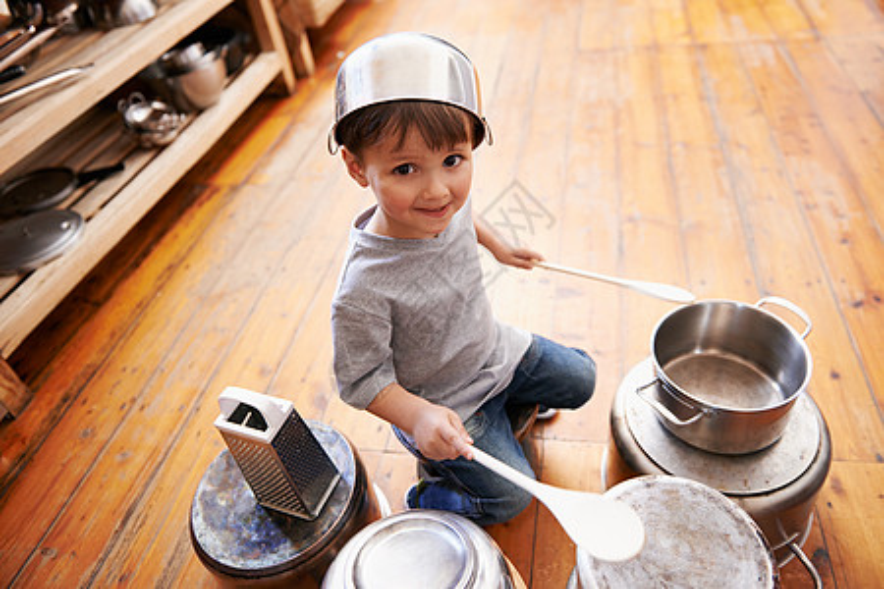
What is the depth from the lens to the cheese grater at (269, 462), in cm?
79.2
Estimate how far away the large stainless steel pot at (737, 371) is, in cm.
93.8
